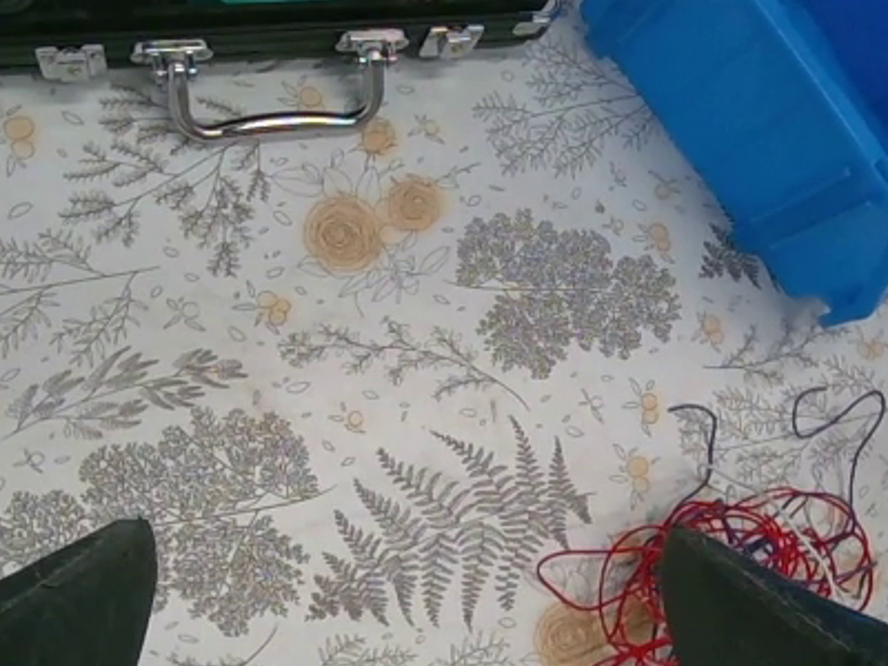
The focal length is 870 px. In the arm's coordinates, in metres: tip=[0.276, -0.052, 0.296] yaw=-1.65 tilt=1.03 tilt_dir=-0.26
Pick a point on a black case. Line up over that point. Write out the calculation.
Black case: at (89, 29)
Where the gripper would land: (246, 546)
Offset right in the picture ~ -0.080 m
Offset up in the picture ~ 0.223 m
Picture right, in the arm's axes = (cos(yaw), sin(yaw)) = (cos(-1.65), sin(-1.65)) = (-0.079, -0.997)
Picture up, in the arm's axes = (-sin(yaw), cos(yaw)) = (0.997, -0.079)
Move = offset right * picture right + offset up * picture up = -0.080 * (-0.079, -0.997) + 0.223 * (0.997, -0.079) = (0.229, 0.062) m
New position = tip + move = (0.276, -0.052) + (0.229, 0.062) = (0.505, 0.010) m
Distance to move = sqrt(0.229**2 + 0.062**2) = 0.237 m
Lined up before the move (within 0.02 m)? 0.237 >= 0.02, so no
